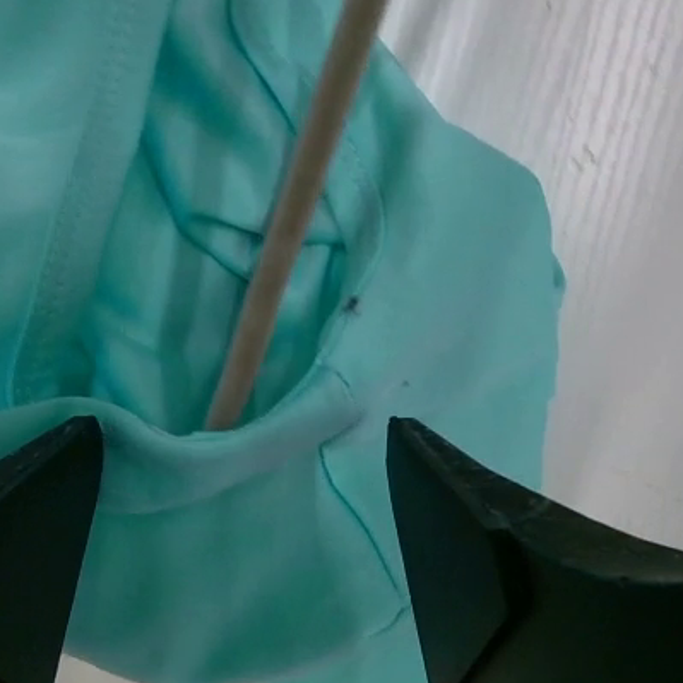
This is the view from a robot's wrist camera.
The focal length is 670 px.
Operator: depth of the teal t-shirt at pixel (52, 122)
Robot: around 165 millimetres
Operator: Gripper aimed at the teal t-shirt at pixel (52, 122), within 30 millimetres? (Y/N)
Robot: N
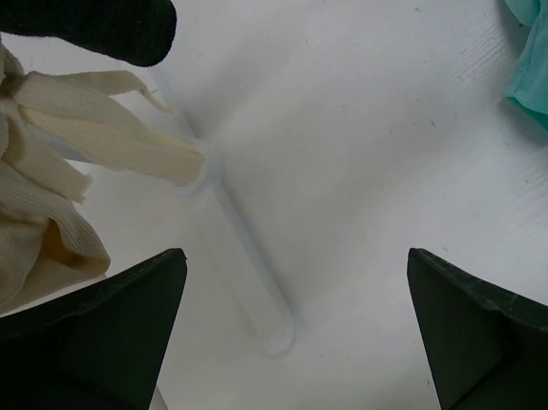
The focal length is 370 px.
Operator: depth of the beige ribbed garment at pixel (52, 251)
Robot: around 123 millimetres
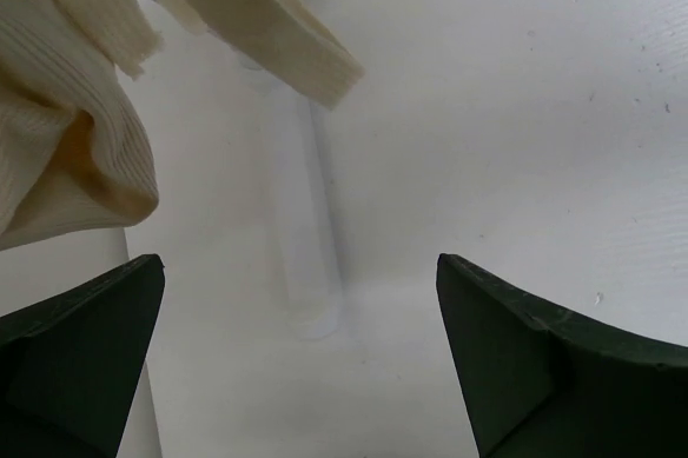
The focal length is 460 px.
Operator: depth of the beige ribbed garment at pixel (43, 154)
Robot: around 73 millimetres
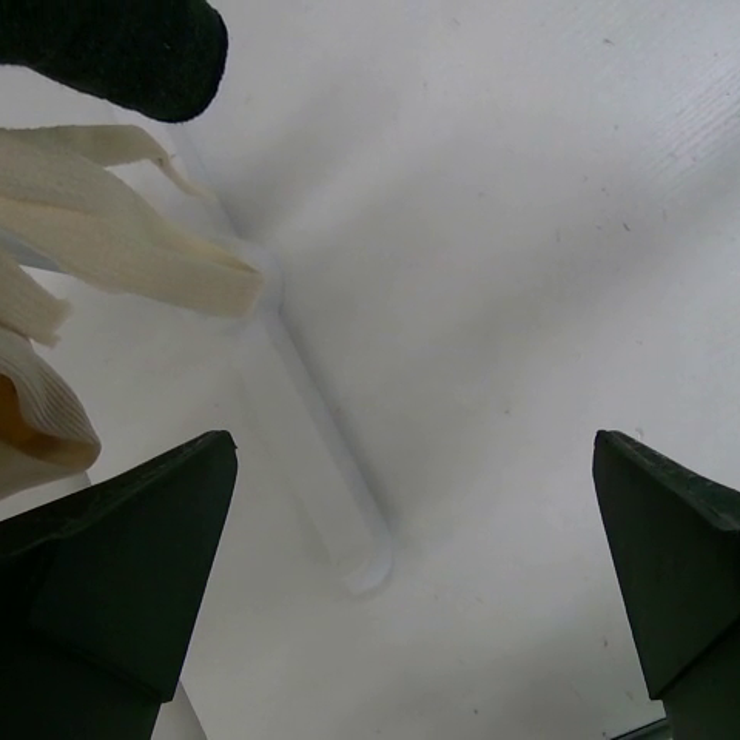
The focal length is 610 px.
Operator: depth of the beige ribbed garment at pixel (13, 427)
Robot: around 119 millimetres
